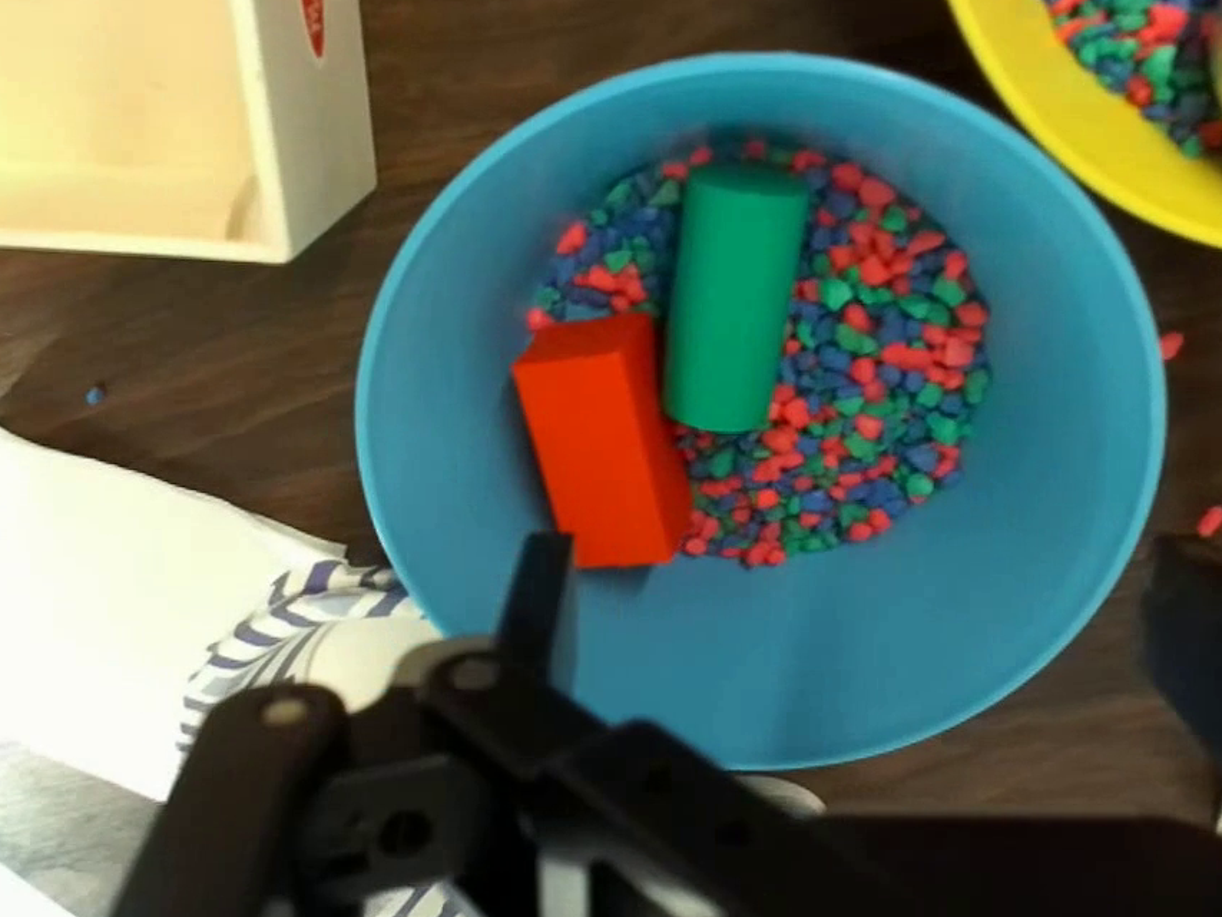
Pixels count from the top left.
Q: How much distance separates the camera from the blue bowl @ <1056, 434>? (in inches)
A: 9.8
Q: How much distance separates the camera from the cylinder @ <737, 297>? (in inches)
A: 9.6
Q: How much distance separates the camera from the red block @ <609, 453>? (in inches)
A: 10.2
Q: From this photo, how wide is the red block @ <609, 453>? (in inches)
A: 1.5
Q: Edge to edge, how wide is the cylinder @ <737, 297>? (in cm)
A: 2.8
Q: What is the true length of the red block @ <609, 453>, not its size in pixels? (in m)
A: 0.065
